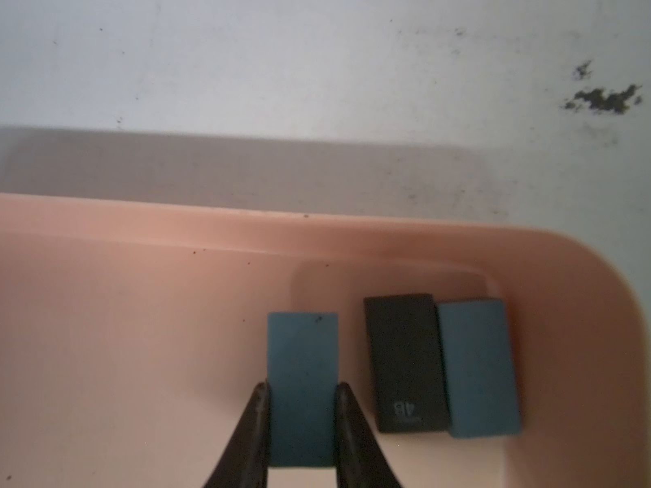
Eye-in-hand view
Camera-to-pixel (122, 387) range? Answer: ~4.4 inches
For this image, is the camera closer to pixel (575, 420) or not, when compared with pixel (154, 273)? Answer: Yep
Which of these two is further from the camera: pixel (601, 219), pixel (252, 427)? Answer: Pixel (601, 219)
What distance is pixel (450, 140) from the camera at? Answer: ~4.8 inches
Compute the depth of pixel (399, 152) in camera coordinates. Answer: ~4.8 inches
